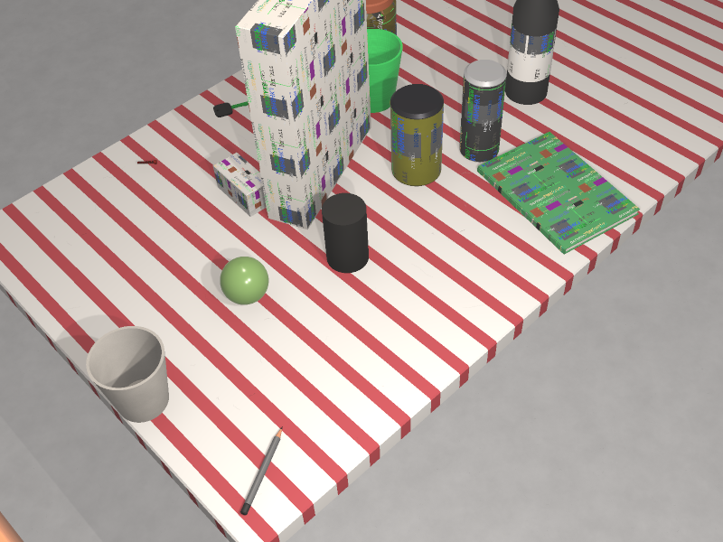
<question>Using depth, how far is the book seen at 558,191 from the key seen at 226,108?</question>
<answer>Roughly 0.485 meters.</answer>
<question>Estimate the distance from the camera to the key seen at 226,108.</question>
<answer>Roughly 1.305 meters.</answer>
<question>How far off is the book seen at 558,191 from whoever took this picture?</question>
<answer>Roughly 1.163 meters.</answer>
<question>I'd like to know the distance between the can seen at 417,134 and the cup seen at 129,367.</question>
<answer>Roughly 0.440 meters.</answer>
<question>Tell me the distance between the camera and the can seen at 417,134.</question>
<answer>Roughly 1.118 meters.</answer>
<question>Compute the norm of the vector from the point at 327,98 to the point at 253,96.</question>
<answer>Roughly 0.112 meters.</answer>
